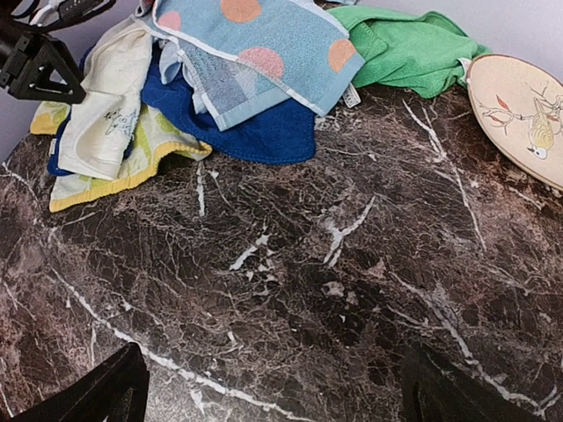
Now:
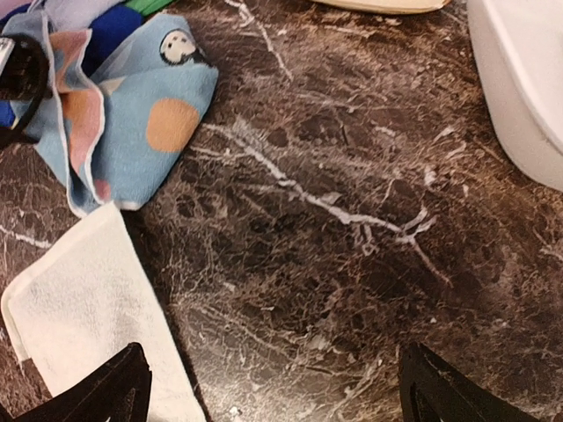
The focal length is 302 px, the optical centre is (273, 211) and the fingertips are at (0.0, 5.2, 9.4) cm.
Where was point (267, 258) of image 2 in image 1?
out of view
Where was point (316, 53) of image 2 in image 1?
[503, 221]
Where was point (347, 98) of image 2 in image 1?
[525, 279]
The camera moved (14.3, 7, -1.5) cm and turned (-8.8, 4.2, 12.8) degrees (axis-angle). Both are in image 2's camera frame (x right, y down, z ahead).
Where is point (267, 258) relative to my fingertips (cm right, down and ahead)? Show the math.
Same point in image 1: out of view, so can't triangulate
Depth by eye: about 19.7 cm
Right of the camera = (x - centre x) * depth / focal length = (267 - 273) * 19.7 / 302 = -0.4 cm
Down from the camera = (y - centre y) * depth / focal length = (258 - 211) * 19.7 / 302 = 3.1 cm
From the fingertips = (right, down, depth) - fingertips = (-0.4, 3.1, 19.7) - (0.0, 5.2, 9.4) = (-0.4, -2.1, 10.3) cm
Between the fingers? no
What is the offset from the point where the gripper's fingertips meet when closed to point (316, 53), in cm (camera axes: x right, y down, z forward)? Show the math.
Same point in image 1: (503, 221)
Lens distortion: too large to triangulate
Depth by eye: about 23.6 cm
Right of the camera: about 3.7 cm
Down from the camera: about -13.8 cm
From the fingertips = (right, down, depth) - fingertips = (3.7, -13.8, 23.6) - (0.0, 5.2, 9.4) = (3.7, -19.0, 14.2) cm
Between the fingers? no
